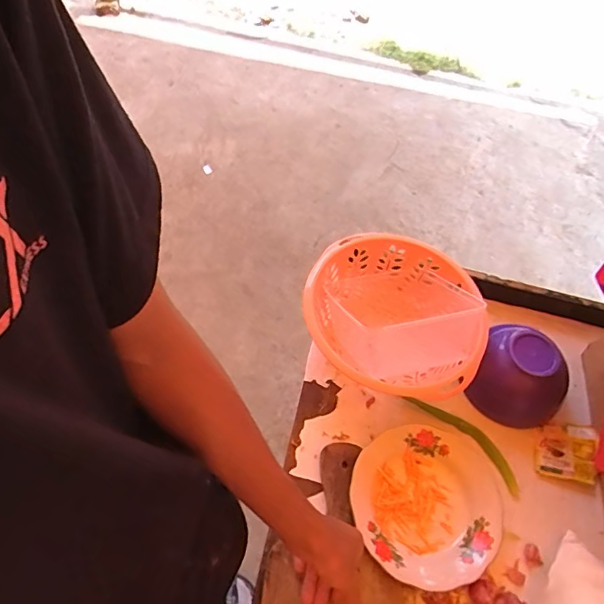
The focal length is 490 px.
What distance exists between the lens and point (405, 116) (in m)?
2.14

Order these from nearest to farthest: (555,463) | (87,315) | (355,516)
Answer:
(87,315) < (355,516) < (555,463)

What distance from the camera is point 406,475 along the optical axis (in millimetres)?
620

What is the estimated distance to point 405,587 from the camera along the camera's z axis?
1.787 ft

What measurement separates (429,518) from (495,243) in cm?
141.3

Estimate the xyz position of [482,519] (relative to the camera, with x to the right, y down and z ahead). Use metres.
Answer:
(0.218, 0.263, 0.592)

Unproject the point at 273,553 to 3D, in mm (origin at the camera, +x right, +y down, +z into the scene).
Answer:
(-33, 287, 559)

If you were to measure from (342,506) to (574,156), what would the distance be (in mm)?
2151

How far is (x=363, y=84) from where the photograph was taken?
7.129 feet

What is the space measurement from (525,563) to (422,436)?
0.18 m

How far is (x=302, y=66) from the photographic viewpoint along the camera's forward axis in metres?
2.26

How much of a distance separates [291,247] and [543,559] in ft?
4.14

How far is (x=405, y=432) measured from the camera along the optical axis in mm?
630

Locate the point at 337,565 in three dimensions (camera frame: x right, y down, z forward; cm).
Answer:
(3.3, 24.8, 46.1)

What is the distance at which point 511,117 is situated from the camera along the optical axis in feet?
7.49

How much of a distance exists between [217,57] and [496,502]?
7.217ft

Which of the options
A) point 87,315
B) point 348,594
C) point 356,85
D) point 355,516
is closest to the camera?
point 87,315

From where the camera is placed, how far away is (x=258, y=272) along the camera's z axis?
67.16 inches

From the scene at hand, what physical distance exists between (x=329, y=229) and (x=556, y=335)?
1.07 metres

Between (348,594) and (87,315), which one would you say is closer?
(87,315)

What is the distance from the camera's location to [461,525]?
59.6 cm

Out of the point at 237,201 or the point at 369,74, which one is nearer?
the point at 237,201
